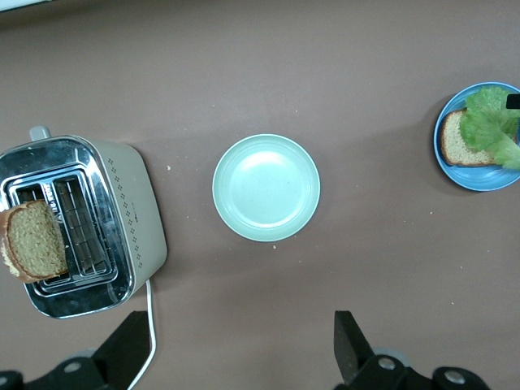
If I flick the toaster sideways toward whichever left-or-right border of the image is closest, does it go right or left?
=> Left.
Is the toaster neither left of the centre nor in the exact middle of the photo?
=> No.
